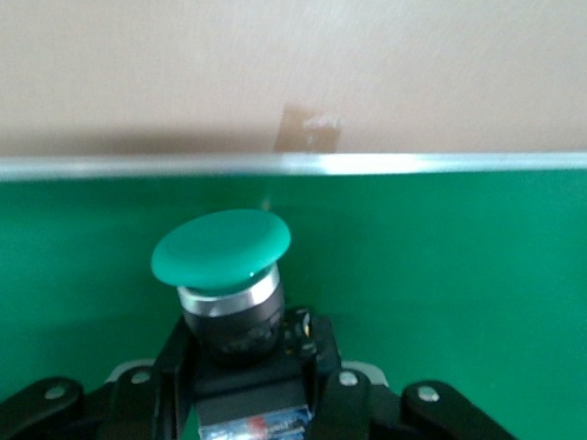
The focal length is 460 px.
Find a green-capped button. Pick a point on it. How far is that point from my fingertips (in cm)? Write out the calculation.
Where the fingertips would meet: pixel (257, 344), depth ≈ 16.4 cm
Green-capped button: pixel (215, 252), depth ≈ 11.8 cm
Ahead = object depth - fingertip depth = 11.8 - 16.4 = -4.6 cm
Right of the fingertips ≈ -0.8 cm
Down from the fingertips ≈ -4.1 cm
Total distance = sqrt(ahead^2 + right^2 + down^2) = sqrt((-4.6)^2 + (-0.8)^2 + (-4.1)^2) = 6.2 cm
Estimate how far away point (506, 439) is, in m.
0.093
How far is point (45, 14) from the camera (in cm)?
19.7
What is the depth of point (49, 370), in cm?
16.4
